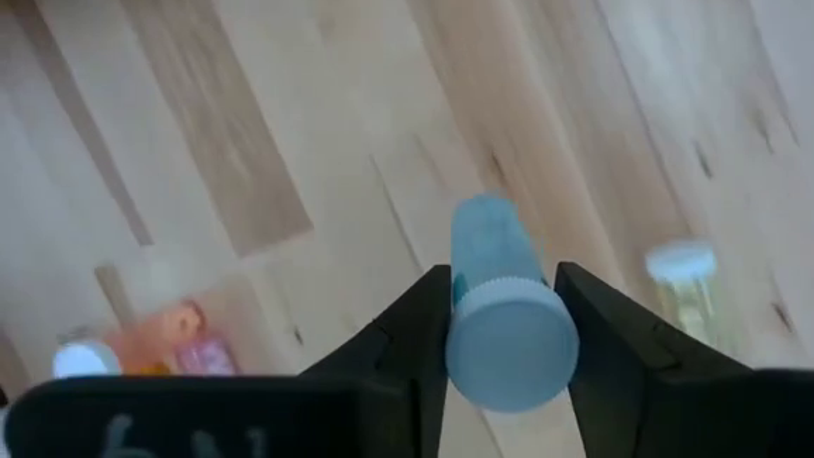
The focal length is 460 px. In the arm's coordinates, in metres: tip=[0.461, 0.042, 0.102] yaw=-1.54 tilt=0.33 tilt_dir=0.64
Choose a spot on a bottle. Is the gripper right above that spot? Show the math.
Bottle: pixel (511, 350)
Spot straight below the gripper: (497, 284)
Offset right in the image ~ 0.006 m
Offset up in the image ~ -0.004 m
Image right, in the arm's axes = (cos(yaw), sin(yaw)) = (cos(-1.54), sin(-1.54)) = (0.031, -1.000)
Image up, in the arm's axes = (-sin(yaw), cos(yaw)) = (1.000, 0.031)
Move = offset right * image right + offset up * image up = 0.006 * (0.031, -1.000) + (-0.004) * (1.000, 0.031) = (-0.004, -0.006) m
New position = tip + move = (0.461, 0.042) + (-0.004, -0.006) = (0.457, 0.036) m
Length of the move = sqrt((-0.004)**2 + (-0.006)**2) = 0.007 m
Lined up (within 0.02 m)? 0.007 < 0.02, so yes
